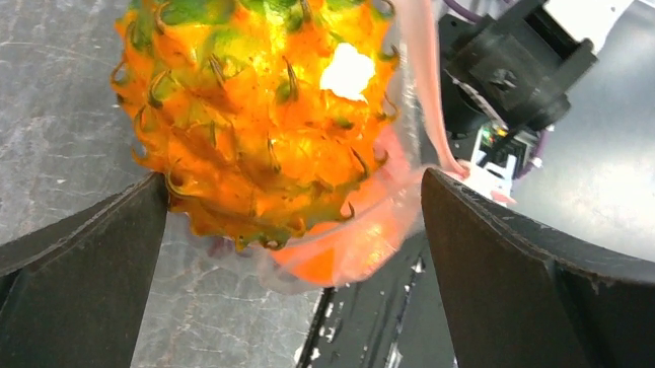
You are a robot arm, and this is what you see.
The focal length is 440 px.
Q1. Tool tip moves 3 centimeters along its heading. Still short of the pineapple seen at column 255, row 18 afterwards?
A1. No.

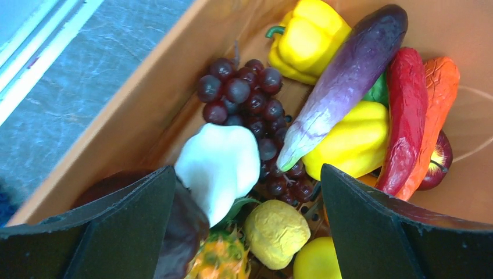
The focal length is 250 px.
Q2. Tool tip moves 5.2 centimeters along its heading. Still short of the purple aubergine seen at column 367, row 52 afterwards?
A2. Yes.

